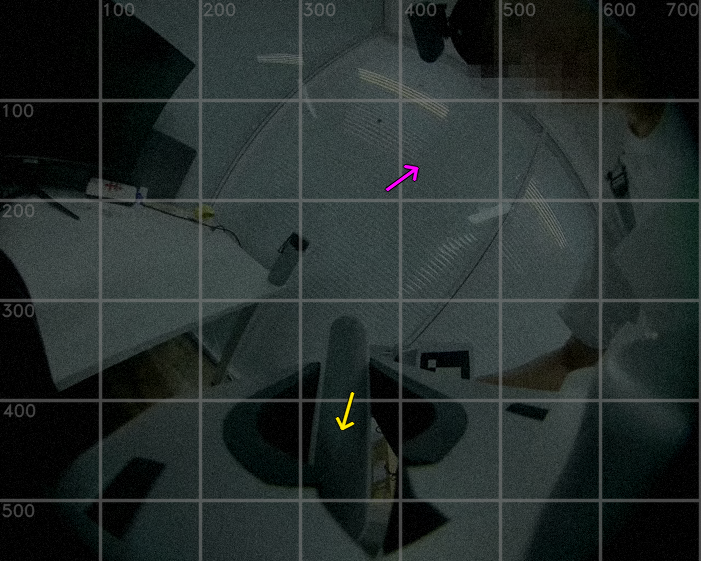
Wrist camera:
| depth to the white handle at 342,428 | 7.0 cm |
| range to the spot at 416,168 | 56.7 cm |
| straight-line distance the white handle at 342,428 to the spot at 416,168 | 78.8 cm |
